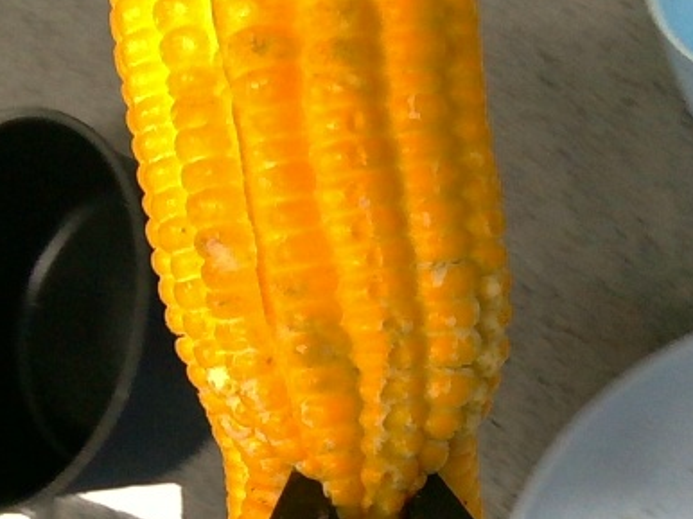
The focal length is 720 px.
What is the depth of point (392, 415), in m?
0.086
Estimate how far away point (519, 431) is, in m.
0.261
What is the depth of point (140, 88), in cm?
9.4
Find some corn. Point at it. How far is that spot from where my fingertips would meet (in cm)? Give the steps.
Where the fingertips would meet: at (337, 465), depth: about 10.0 cm
Corn: at (298, 27), depth: about 8.2 cm
Forward = object depth - fingertip depth = 8.2 - 10.0 = -1.8 cm
Right of the fingertips: about -0.6 cm
Down from the fingertips: about -5.4 cm
Total distance = sqrt(forward^2 + right^2 + down^2) = sqrt((-1.8)^2 + (-0.6)^2 + (-5.4)^2) = 5.7 cm
